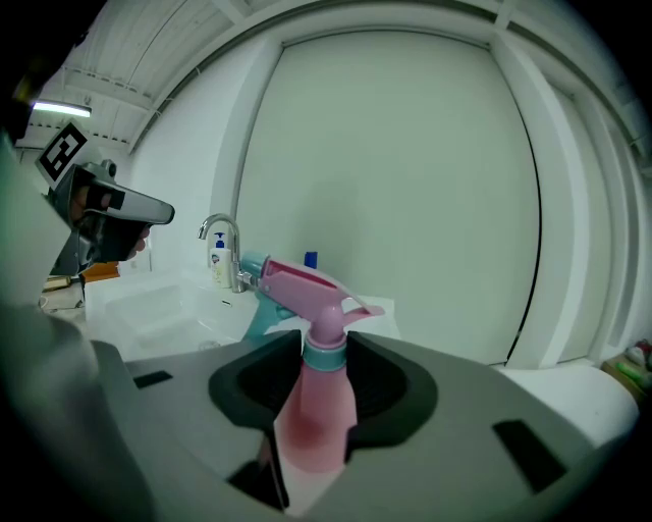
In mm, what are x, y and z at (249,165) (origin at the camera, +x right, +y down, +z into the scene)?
(-398, -475, 670)

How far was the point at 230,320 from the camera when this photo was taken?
0.432 metres

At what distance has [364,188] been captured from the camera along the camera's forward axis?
0.544 m

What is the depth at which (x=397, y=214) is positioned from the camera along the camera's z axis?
1.710 ft

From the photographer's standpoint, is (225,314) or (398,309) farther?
(398,309)

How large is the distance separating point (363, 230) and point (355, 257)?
10.4cm

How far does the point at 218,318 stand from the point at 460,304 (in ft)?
2.952

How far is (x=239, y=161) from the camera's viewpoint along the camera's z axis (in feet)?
2.203

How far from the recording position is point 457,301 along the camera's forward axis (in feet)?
1.581

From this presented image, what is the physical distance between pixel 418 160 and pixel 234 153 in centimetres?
85.2

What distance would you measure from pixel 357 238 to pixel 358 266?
107mm

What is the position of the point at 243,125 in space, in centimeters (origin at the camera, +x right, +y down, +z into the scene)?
(-45.3, -72.6, 62.7)

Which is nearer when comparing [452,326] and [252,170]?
[452,326]

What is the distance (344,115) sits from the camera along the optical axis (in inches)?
21.01

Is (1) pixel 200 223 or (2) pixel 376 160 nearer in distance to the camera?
(2) pixel 376 160

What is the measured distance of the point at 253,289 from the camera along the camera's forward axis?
0.511 metres

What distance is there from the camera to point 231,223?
0.430 meters

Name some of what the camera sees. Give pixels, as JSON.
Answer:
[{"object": "pink spray bottle", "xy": [317, 409]}]
